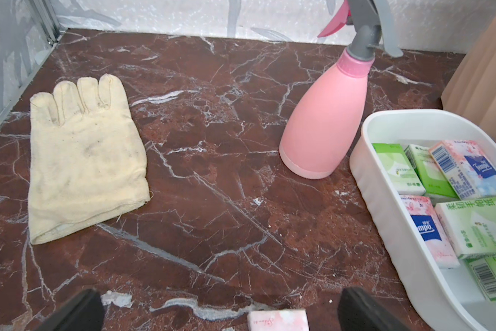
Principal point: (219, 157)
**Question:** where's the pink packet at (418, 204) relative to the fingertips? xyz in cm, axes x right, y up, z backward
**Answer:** (22.9, 0.0, -19.3)

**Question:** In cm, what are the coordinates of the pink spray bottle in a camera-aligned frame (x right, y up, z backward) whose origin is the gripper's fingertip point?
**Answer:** (11.5, 8.7, -18.0)

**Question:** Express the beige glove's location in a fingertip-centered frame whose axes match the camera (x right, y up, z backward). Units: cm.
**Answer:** (-17.3, 5.1, -23.5)

